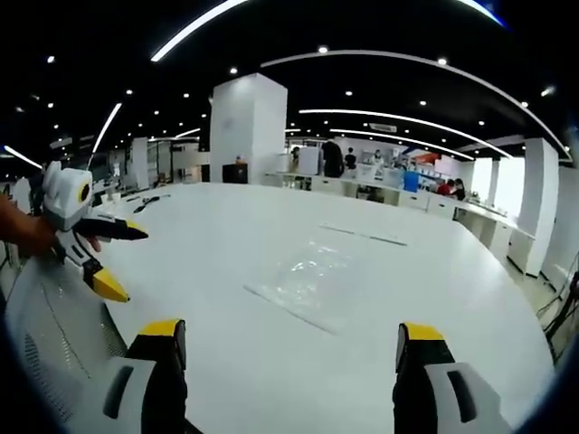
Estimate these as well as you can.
Q1. Which is farther out, point <297, 231> or point <202, 276>? Use a full sentence.
A1. Out of point <297, 231> and point <202, 276>, the one further from the camera is point <297, 231>.

Q2. Give me the range from the camera to point <251, 180>. A rough figure will do. Use a full sentence.
A2. The distance between the lens and point <251, 180> is 262cm.

Q3. Looking at this photo, is point <347, 390> or point <207, 234> farther from where the picture was taken? Use a full sentence.
A3. For point <347, 390> versus point <207, 234>, the deeper object is point <207, 234>.

Q4. Distance of point <201, 221> from the lens? A rough figure will do. Use a full sentence.
A4. From where the picture was taken, point <201, 221> is about 61cm away.

Q5. Report the point-to-point distance between point <347, 390> and point <251, 180>. A rough figure will do. Use a full sentence.
A5. The distance separating point <347, 390> and point <251, 180> is roughly 271cm.

Q6. What distance separates point <202, 276> from point <347, 140>? A rough figure will do. Use a full sentence.
A6. The 3D distance between point <202, 276> and point <347, 140> comes to 613cm.

Q7. If you stretched a string from point <201, 221> straight to point <207, 234>, how long would it be? A rough figure will do. Use a full sentence.
A7. The straight-line distance between point <201, 221> and point <207, 234> is 13cm.

Q8. How far away from the viewer does point <347, 140> sit? A rough figure will do. Use a full sentence.
A8. Point <347, 140> is at a depth of 531cm.

